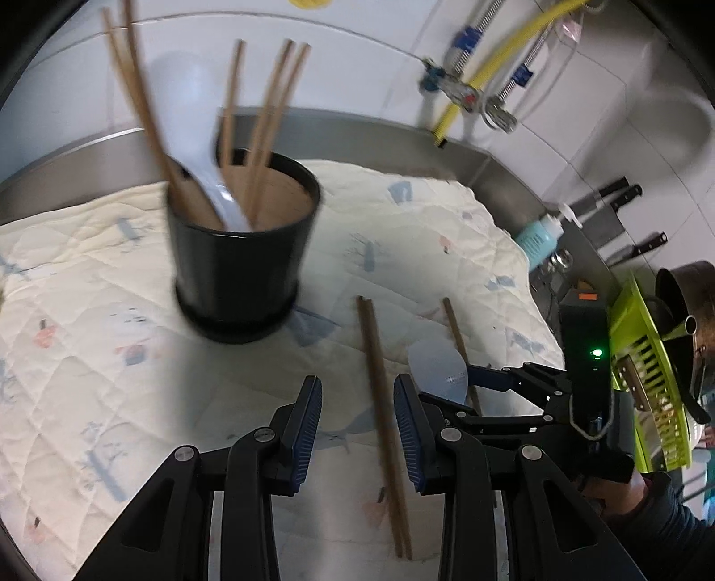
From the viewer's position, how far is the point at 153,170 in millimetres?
185

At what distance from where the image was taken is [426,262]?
0.34 metres

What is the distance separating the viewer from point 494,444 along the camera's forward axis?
132mm

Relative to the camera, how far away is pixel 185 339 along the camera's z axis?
18.5 centimetres

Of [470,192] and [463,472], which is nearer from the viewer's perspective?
[463,472]

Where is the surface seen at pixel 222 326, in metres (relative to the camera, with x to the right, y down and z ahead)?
(-0.100, 0.012, 0.186)

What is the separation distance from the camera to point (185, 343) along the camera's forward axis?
7.21 inches

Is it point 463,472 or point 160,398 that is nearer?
point 463,472

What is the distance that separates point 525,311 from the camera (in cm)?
37.3

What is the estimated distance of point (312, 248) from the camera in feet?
0.93

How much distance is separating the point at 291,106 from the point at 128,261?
23.6cm

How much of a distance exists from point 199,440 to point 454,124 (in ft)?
1.79

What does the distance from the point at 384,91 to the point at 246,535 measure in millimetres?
408

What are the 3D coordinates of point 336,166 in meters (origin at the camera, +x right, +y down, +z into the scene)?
(-0.027, -0.180, 0.312)

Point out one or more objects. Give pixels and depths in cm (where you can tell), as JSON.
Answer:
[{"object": "quilted cloth", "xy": [89, 357]}, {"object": "black utensil cup", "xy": [241, 249], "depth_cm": 13.0}, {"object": "green rack", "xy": [647, 365]}, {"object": "white rice paddle", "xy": [193, 111], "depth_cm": 11.7}, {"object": "blue bottle", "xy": [541, 242], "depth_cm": 40.6}, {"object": "pan", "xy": [687, 303]}]

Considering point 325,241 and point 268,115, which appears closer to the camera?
point 268,115

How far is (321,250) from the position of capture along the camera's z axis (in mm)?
287
